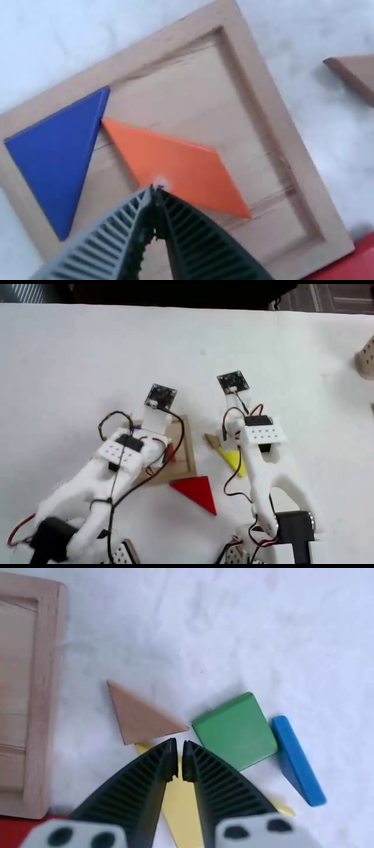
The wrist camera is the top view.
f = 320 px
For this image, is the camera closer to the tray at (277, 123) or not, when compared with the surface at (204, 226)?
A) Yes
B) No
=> B
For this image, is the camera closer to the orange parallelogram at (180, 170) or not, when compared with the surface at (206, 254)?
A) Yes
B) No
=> B
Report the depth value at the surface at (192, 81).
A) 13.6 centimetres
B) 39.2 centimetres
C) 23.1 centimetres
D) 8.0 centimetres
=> A
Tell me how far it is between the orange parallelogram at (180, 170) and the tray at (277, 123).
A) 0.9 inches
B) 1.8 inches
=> B
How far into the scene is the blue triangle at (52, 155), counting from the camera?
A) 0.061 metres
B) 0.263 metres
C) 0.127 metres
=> C
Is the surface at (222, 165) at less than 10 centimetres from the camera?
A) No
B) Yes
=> A
